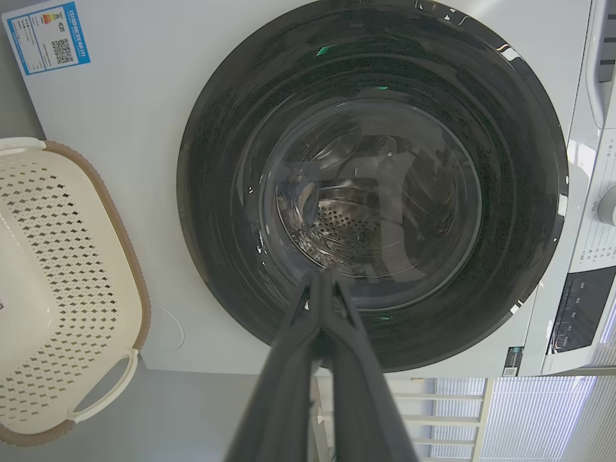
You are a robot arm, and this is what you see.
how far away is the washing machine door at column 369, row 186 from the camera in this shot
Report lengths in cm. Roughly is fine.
about 41 cm
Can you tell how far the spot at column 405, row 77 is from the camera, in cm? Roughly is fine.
about 31 cm
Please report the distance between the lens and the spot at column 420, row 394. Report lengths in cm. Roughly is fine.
about 124 cm
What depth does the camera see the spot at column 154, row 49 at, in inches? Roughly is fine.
about 14 in
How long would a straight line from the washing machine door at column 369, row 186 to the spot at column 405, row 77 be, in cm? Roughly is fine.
about 14 cm
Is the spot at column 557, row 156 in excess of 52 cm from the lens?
no
